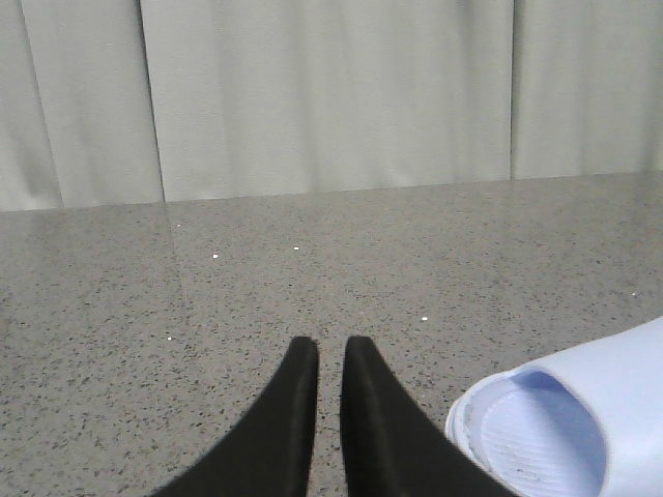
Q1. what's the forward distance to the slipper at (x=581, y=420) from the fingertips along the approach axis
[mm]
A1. ~80 mm.

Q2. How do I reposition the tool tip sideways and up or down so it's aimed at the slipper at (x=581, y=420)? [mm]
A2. Right 109 mm; down 84 mm.

